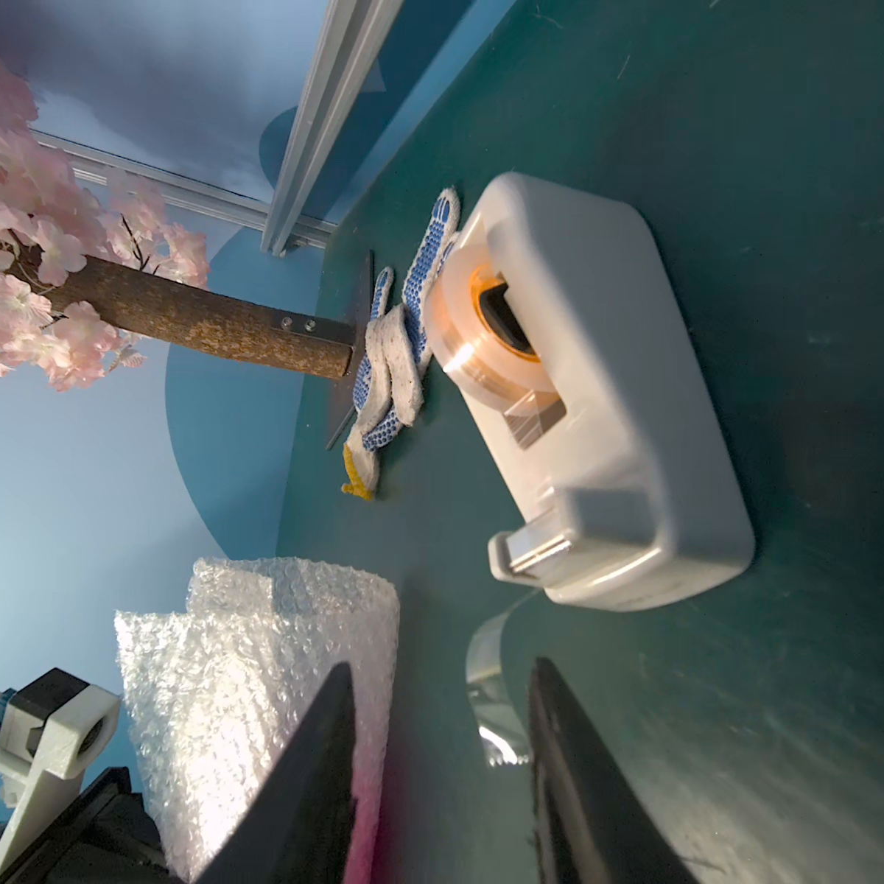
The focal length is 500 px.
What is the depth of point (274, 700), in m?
0.245
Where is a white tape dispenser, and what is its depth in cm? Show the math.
Pixel: (559, 342)
Endpoints: (476, 423), (694, 354)
Apparent size = √((694 - 476)² + (423 - 354)²) = 229 px
Actual size ≈ 6.2 cm
Depth = focal length · actual size / apparent size = 500 · 6.2 / 229 = 13.5 cm
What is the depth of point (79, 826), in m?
0.296
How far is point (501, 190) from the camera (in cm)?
14.5
